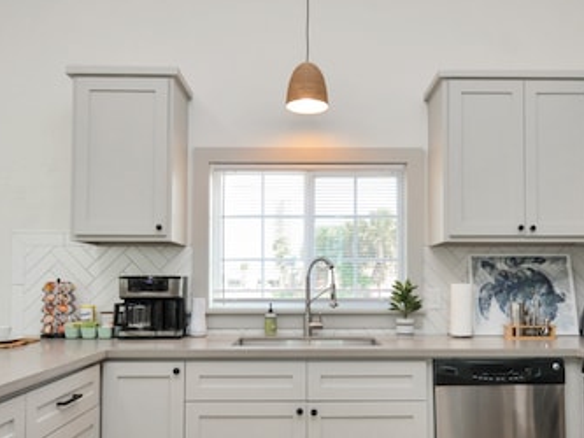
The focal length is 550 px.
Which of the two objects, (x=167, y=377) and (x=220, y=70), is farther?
(x=220, y=70)

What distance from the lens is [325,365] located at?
248 cm

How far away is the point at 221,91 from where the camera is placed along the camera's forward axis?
3.34 meters

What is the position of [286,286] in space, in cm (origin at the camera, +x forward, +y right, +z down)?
(324, -3, 40)

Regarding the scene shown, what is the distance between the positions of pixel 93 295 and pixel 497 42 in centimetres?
279

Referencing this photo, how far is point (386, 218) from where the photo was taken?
3.28 m

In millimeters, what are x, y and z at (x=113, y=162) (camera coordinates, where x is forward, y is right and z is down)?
(2904, -904, -281)

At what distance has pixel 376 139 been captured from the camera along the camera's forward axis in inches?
129

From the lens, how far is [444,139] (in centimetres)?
288

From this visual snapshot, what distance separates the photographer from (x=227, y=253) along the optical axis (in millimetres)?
3293

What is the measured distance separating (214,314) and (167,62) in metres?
1.50

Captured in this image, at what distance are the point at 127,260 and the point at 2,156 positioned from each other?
0.94 m

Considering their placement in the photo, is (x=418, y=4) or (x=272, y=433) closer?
(x=272, y=433)

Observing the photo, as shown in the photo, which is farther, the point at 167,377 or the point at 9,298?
the point at 9,298

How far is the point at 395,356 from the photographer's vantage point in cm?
246

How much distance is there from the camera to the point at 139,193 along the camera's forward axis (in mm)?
2891

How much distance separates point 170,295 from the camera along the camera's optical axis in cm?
295

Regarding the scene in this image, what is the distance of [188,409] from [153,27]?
7.26 feet

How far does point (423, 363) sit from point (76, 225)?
6.07 feet

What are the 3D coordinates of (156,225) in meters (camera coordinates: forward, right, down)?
(2.86, -0.68, 0.04)

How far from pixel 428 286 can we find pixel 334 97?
4.07ft
